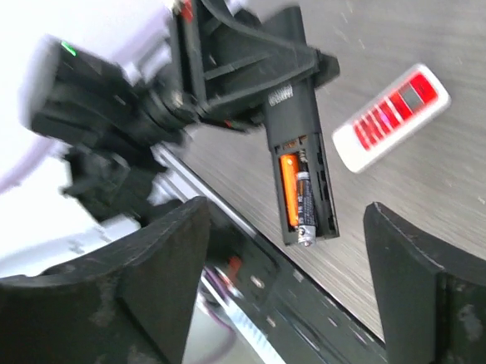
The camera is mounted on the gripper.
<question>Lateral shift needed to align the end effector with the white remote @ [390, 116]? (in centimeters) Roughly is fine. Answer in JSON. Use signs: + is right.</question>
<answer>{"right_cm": 11}</answer>
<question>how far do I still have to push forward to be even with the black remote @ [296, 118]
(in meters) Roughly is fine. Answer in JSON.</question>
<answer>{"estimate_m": 0.08}</answer>
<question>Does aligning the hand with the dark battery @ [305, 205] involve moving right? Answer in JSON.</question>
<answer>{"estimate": true}</answer>
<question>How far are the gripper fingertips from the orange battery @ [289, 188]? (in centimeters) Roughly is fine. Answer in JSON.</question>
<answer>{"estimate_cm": 7}</answer>
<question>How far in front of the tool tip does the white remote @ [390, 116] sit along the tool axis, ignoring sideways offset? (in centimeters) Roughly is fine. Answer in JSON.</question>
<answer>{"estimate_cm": 21}</answer>
